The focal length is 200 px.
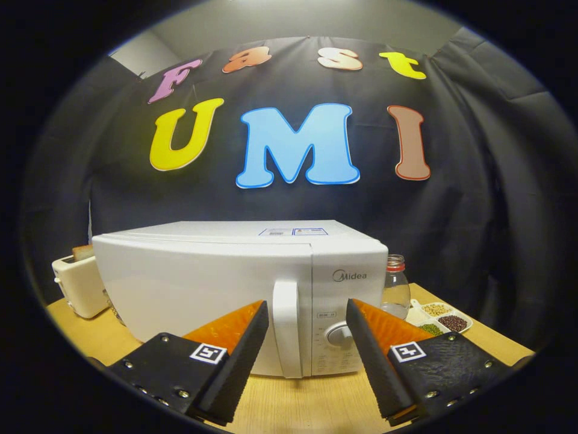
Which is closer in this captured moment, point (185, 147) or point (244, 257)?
point (244, 257)

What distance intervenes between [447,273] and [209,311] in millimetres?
709

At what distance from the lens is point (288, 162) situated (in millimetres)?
513

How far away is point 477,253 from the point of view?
1.494 ft

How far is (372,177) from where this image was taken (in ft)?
1.64

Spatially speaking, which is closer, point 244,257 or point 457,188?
point 244,257

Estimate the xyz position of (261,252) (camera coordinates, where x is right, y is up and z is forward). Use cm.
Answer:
(-2.5, -3.6, 17.2)

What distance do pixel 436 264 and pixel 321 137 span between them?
23.33 inches

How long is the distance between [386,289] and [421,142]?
558 mm

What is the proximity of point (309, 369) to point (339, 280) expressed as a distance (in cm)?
15.9

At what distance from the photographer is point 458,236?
479mm

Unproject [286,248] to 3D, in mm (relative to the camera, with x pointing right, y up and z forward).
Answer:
(-2, -33, 176)

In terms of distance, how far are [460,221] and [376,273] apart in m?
0.58

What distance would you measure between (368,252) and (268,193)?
0.40m

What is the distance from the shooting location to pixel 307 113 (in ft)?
1.67

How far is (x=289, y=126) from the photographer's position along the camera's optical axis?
512 mm

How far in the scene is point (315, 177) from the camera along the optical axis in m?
0.51

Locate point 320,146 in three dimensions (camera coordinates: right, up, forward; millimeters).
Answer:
(82, 222, 502)

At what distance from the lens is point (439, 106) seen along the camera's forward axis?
46.7cm

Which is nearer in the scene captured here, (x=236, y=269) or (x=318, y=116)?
(x=236, y=269)

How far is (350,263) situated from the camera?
0.549ft
